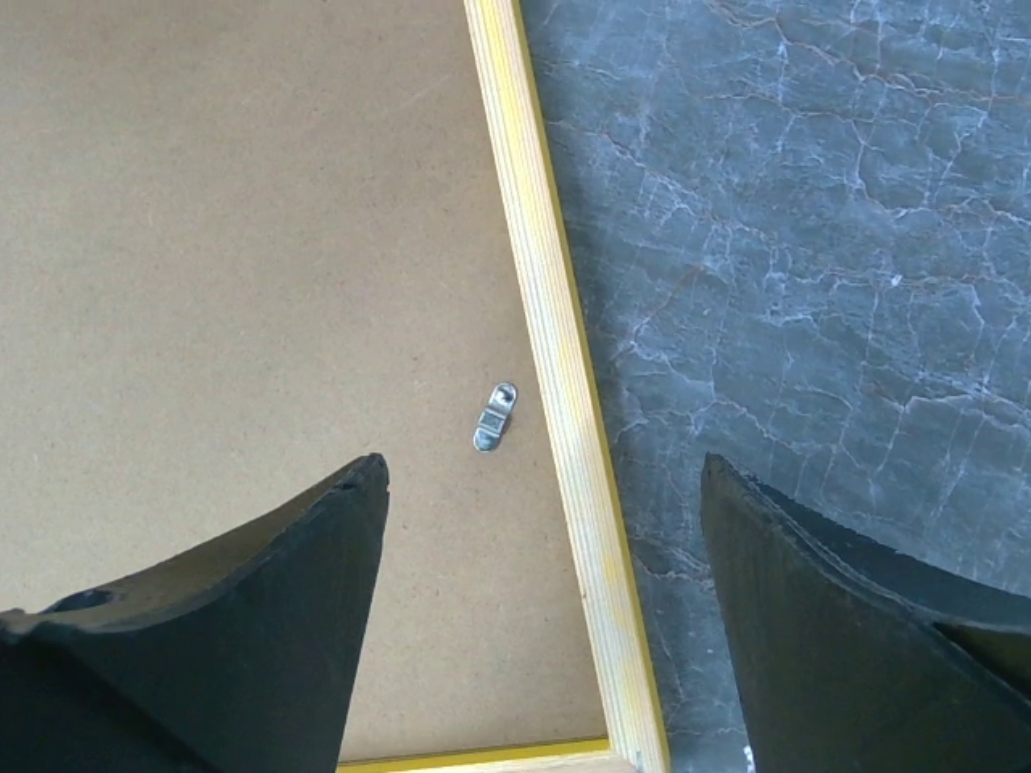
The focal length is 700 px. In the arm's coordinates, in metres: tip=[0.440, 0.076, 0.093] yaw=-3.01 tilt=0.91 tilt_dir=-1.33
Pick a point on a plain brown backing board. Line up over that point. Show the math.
Plain brown backing board: at (197, 306)
Spot straight below the gripper: (576, 449)
Gap right in the picture ≈ -0.135 m
Gap up in the picture ≈ 0.049 m
Picture right, in the arm's axes = (cos(yaw), sin(yaw)) = (cos(-3.01), sin(-3.01)) = (-0.991, -0.131)
Picture up, in the arm's axes = (-sin(yaw), cos(yaw)) = (0.131, -0.991)
Move = gap right · picture right + gap up · picture up = -0.135 · (-0.991, -0.131) + 0.049 · (0.131, -0.991) = (0.140, -0.031) m
Goal = tip + move = (0.440, 0.076) + (0.140, -0.031) = (0.580, 0.045) m
Length of the move = √(0.140² + (-0.031)²) = 0.143 m
Lined up already (within 0.02 m)? 0.143 ≥ 0.02, so no
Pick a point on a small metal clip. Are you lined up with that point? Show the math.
Small metal clip: at (492, 425)
Spot straight below the gripper: (576, 449)
Gap right in the picture ≈ -0.028 m
Gap up in the picture ≈ 0.007 m
Picture right, in the arm's axes = (cos(yaw), sin(yaw)) = (cos(-3.01), sin(-3.01)) = (-0.991, -0.131)
Picture up, in the arm's axes = (-sin(yaw), cos(yaw)) = (0.131, -0.991)
Move = gap right · picture right + gap up · picture up = -0.028 · (-0.991, -0.131) + 0.007 · (0.131, -0.991) = (0.029, -0.003) m
Goal = tip + move = (0.440, 0.076) + (0.029, -0.003) = (0.469, 0.073) m
Length of the move = √(0.029² + (-0.003)²) = 0.029 m
Lined up (within 0.02 m)? 0.029 ≥ 0.02, so no
